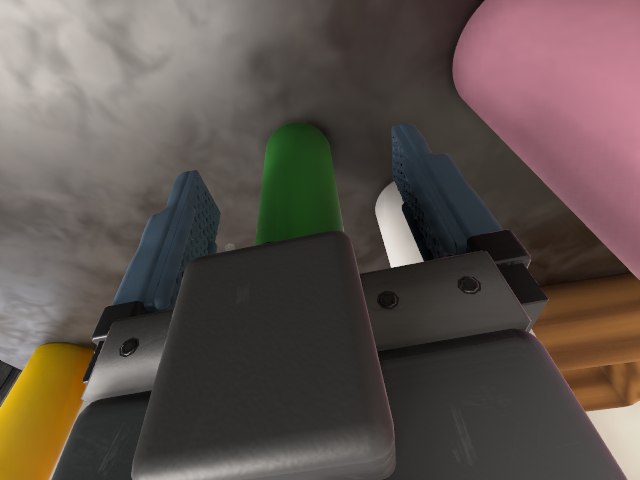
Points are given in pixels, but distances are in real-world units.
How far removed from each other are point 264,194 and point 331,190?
0.123ft

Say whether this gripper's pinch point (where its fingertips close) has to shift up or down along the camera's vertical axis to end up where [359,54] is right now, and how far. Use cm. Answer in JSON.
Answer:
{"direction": "up", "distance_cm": 8.1}

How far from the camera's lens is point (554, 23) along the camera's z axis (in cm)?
12.9

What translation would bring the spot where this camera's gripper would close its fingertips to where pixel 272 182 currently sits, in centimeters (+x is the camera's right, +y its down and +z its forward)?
(-1.6, 0.1, 2.1)

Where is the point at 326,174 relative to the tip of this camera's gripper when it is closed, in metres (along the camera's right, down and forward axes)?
(0.014, -0.006, 0.030)

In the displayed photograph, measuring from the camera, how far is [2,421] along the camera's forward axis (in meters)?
0.339

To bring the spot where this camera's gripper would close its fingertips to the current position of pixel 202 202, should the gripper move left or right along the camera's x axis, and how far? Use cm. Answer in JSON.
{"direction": "left", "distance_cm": 4.4}

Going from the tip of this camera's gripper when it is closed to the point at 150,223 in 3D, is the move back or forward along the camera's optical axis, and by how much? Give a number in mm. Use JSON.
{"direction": "back", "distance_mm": 31}

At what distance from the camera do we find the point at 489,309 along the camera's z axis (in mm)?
64

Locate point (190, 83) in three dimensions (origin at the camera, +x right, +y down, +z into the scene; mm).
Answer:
(-82, -99, 199)

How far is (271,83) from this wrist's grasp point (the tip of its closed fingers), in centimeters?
8.6

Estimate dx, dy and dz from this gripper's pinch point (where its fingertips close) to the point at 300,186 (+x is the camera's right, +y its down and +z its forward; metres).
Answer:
(0.000, 0.005, 0.010)

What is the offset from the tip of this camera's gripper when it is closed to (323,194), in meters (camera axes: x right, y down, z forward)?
(0.012, 0.009, 0.012)

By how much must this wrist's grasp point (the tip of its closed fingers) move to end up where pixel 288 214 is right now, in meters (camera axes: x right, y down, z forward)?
(-0.005, 0.021, -0.005)

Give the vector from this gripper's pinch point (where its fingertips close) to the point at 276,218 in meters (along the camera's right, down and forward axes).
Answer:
(-0.011, 0.023, -0.004)

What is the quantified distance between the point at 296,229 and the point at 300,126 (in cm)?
10.3

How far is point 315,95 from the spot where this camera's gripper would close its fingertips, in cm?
8.4

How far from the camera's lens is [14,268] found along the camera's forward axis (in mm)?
308

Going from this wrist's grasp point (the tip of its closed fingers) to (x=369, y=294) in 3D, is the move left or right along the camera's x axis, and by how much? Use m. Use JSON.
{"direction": "right", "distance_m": 0.022}
